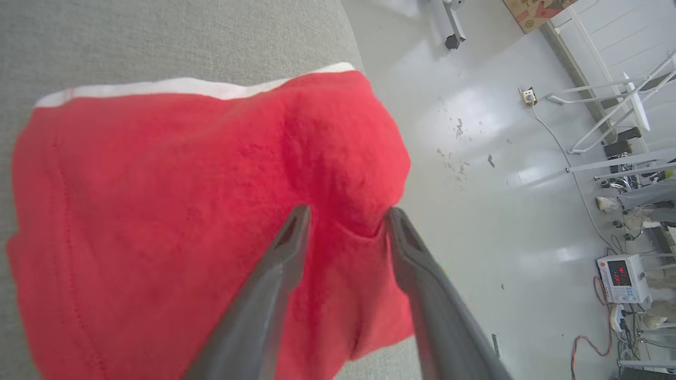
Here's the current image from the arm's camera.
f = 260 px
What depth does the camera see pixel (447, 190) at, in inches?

36.1 in

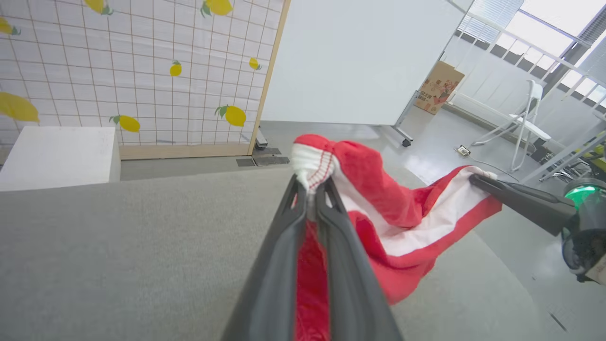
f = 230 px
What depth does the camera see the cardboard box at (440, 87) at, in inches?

99.1 in

